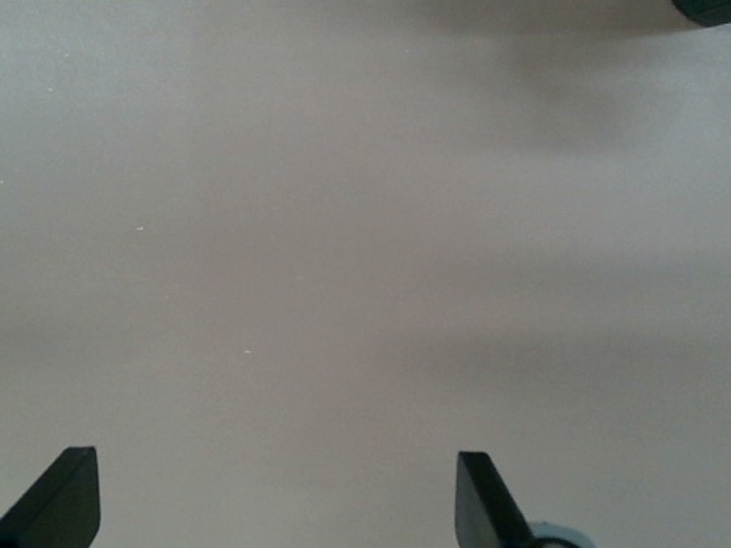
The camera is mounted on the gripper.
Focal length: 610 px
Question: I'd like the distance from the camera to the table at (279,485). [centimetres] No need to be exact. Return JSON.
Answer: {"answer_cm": 62}

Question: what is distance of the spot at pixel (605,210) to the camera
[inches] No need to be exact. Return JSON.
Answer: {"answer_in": 22}

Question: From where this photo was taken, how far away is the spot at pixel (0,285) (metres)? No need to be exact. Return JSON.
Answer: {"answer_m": 0.55}

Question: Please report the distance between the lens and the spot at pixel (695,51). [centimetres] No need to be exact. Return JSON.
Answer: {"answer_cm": 54}

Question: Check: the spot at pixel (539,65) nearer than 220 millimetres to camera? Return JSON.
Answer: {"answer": false}

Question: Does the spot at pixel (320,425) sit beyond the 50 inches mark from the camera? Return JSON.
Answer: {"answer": false}

